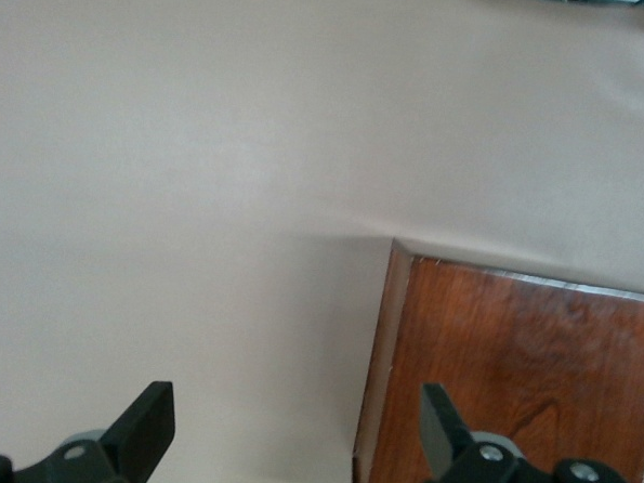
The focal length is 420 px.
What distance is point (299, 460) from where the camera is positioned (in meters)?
0.641

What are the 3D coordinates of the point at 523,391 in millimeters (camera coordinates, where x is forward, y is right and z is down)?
(396, 193, 143)

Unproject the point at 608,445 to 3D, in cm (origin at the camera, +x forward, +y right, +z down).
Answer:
(39.5, 27.4, 19.5)

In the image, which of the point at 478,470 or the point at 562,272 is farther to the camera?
the point at 562,272

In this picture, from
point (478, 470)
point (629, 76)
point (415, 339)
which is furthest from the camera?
point (629, 76)

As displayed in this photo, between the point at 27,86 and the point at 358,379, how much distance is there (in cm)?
66.2

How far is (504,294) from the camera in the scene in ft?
1.280

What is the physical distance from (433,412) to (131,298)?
0.607 meters

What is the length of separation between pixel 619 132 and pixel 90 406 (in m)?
0.883

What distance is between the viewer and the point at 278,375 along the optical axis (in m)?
0.632

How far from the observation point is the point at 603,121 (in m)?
0.568

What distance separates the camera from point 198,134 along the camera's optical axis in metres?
0.612

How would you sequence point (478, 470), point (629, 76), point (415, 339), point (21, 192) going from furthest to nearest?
point (21, 192) > point (629, 76) > point (415, 339) > point (478, 470)

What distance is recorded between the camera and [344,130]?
595 mm

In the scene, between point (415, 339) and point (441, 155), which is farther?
point (441, 155)

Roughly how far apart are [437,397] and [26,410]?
0.777 m

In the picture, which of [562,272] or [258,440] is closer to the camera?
[562,272]

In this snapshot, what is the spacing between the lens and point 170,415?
156 mm

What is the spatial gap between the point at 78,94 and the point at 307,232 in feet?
1.306

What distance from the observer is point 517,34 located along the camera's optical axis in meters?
0.567

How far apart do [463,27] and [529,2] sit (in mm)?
91

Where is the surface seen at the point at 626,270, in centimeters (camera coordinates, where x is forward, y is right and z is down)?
(58.5, 42.9, 4.1)

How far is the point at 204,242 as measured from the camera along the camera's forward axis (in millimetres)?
625
